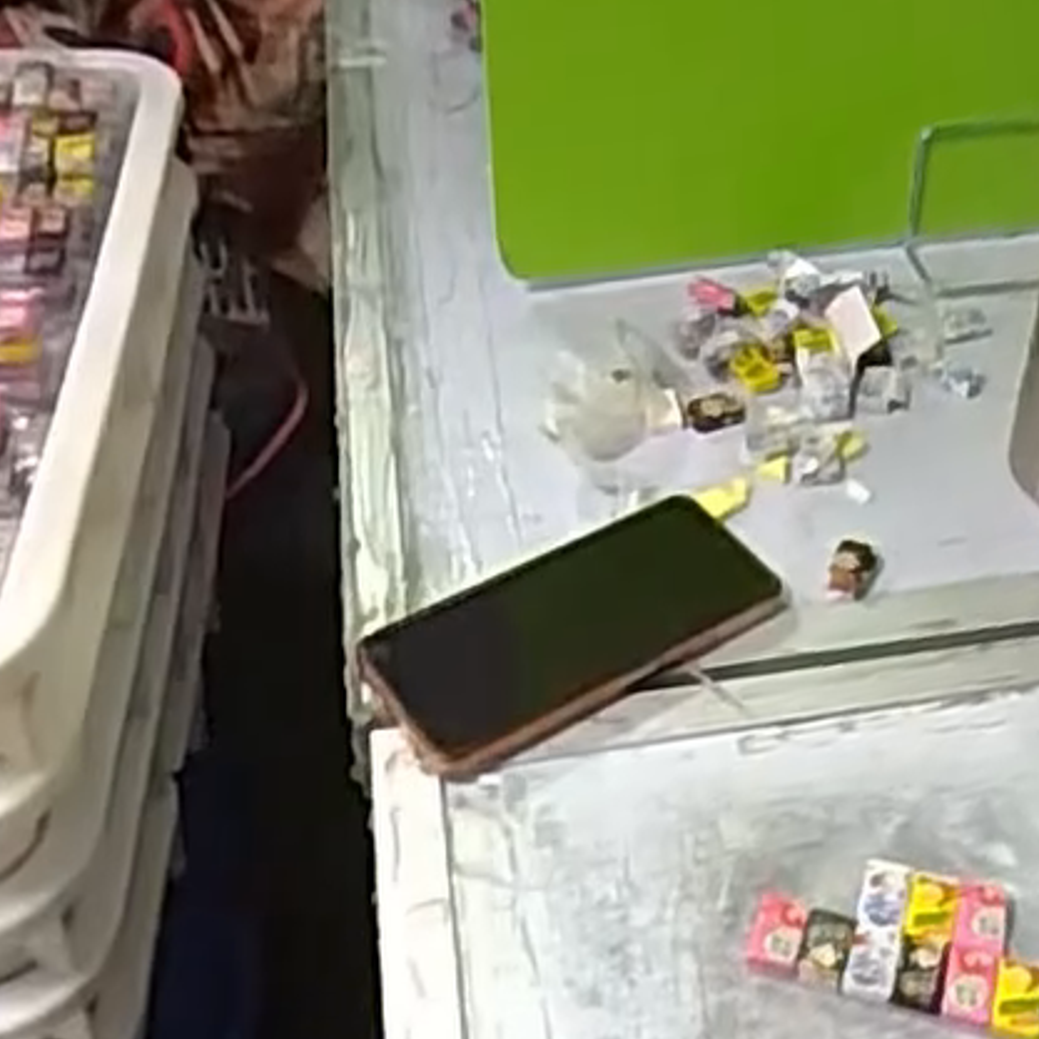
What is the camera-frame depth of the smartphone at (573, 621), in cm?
65.0
